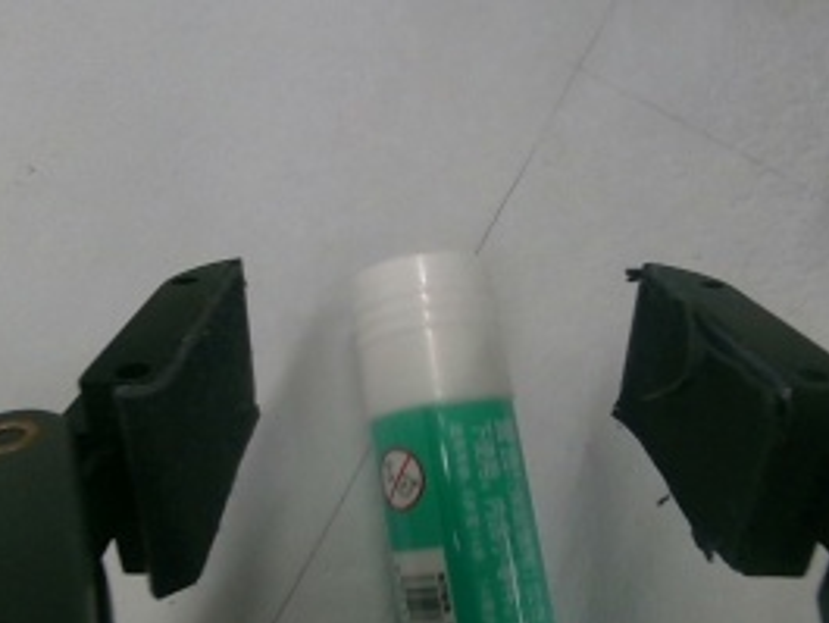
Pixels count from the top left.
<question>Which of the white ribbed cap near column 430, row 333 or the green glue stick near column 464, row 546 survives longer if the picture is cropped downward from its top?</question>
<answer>the green glue stick</answer>
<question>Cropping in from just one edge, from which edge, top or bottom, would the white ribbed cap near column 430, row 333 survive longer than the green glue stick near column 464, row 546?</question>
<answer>bottom</answer>
